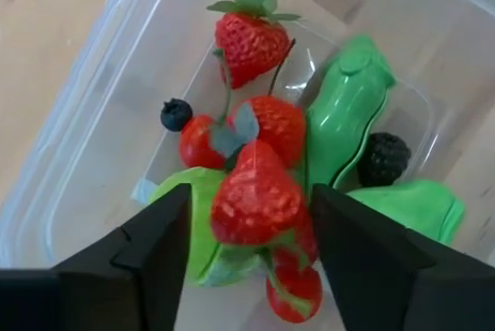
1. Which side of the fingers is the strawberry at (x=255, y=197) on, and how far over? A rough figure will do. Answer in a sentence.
Measured left/right from the fingertips, the strawberry at (x=255, y=197) sits 2 mm left.
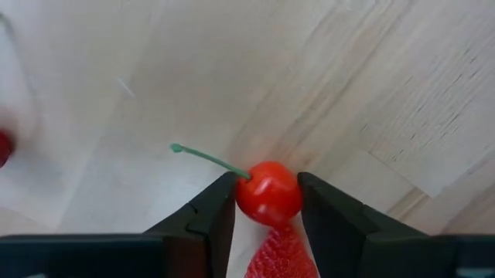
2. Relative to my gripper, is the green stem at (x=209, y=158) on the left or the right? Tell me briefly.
The green stem at (x=209, y=158) lies to the gripper's left.
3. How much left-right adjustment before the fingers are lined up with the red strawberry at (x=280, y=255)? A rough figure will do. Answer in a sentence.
The sideways correction needed to align the end effector with the red strawberry at (x=280, y=255) is 3 mm right.
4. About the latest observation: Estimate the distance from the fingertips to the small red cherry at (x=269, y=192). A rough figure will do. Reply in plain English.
Straight-line range from the fingertips to the small red cherry at (x=269, y=192): 16 mm.
